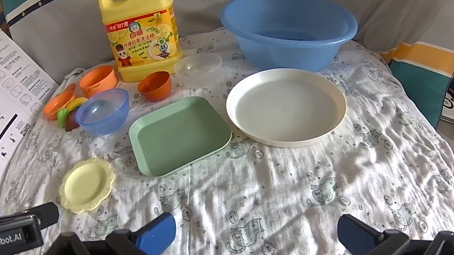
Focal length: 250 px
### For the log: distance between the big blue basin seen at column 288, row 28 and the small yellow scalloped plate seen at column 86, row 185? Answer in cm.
55.6 cm.

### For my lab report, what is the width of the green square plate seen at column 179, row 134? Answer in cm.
14.5 cm.

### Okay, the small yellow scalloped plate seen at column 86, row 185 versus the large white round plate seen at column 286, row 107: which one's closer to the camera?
The small yellow scalloped plate.

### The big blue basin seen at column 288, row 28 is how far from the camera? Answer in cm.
57.0 cm.

